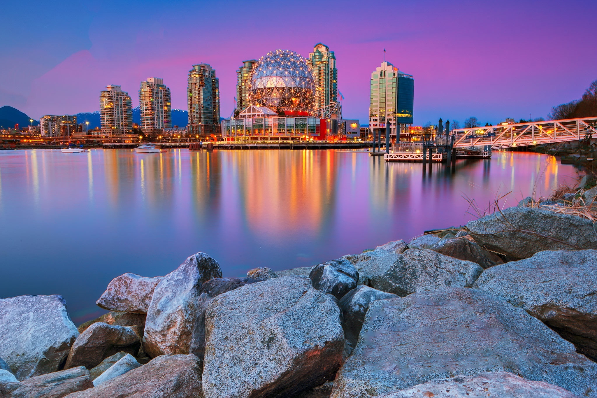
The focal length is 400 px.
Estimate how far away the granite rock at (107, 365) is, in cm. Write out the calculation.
Endpoints: (90, 375), (123, 351)
Physical size ~ 39.9 cm
Size in the image = sqrt((123 - 90)**2 + (375 - 351)**2) = 41 px
Depth = focal length * physical size / size in the image = 400 * 39.9 / 41 = 389.3 cm
